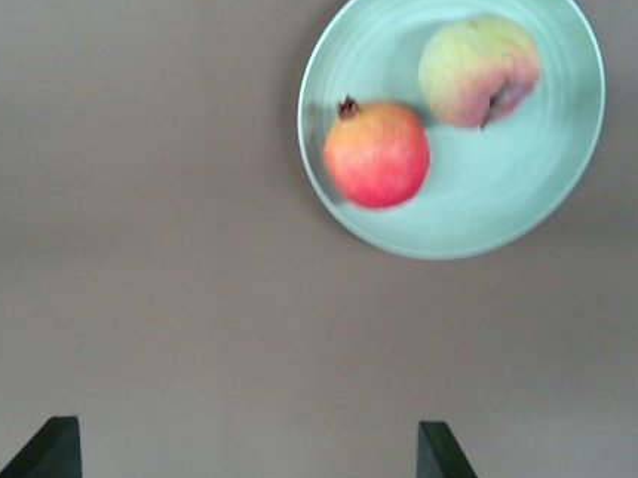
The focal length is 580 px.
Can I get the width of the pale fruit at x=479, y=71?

I'd say 7.9 cm.

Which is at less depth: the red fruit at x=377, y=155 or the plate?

It's the red fruit.

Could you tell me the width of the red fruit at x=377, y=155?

Best guess: 7.5 cm.

